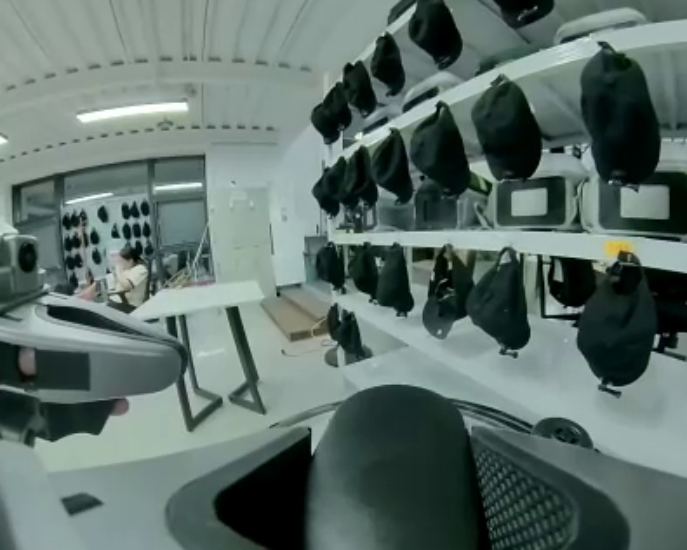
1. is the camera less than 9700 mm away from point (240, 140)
yes
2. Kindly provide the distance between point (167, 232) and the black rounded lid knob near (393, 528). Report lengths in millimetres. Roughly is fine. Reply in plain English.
The distance from point (167, 232) to the black rounded lid knob near (393, 528) is 4899 mm.
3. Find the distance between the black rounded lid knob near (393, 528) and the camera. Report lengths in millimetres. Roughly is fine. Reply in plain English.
The black rounded lid knob near (393, 528) sits 60 mm from the camera.
